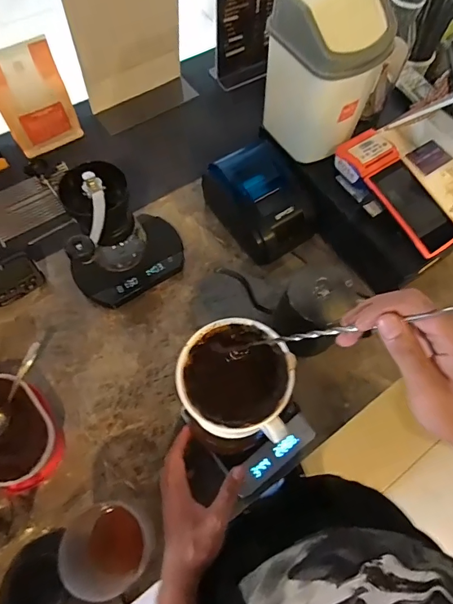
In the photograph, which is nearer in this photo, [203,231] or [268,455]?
[268,455]

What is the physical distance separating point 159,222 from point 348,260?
320 millimetres

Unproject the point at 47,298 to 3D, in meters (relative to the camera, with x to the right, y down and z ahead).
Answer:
(-0.289, -0.007, 0.672)

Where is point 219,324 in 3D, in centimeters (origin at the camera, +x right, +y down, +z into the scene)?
(-0.7, 2.4, 43.1)

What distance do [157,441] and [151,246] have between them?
11.81 inches

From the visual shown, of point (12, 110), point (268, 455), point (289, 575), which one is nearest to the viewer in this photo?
point (289, 575)

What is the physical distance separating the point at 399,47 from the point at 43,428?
75.5 centimetres

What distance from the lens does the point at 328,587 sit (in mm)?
322

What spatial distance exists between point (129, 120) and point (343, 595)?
823 millimetres

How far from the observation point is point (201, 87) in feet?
2.827

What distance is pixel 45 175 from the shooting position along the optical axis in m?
0.689

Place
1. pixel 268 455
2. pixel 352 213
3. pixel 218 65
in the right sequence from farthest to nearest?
1. pixel 218 65
2. pixel 352 213
3. pixel 268 455

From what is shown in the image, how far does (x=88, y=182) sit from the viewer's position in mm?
510

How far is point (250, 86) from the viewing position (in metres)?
0.840

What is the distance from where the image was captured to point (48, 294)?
0.674 meters

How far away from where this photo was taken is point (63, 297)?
2.187ft

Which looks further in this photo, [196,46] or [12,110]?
[196,46]

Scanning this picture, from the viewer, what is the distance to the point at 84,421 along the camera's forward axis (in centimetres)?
58.6

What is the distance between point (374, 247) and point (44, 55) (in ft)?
2.009

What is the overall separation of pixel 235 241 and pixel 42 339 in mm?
343

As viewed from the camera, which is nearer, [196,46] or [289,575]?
[289,575]

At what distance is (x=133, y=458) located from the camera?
569 mm

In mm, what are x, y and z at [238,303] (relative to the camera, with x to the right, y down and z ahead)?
(19, 1, 656)
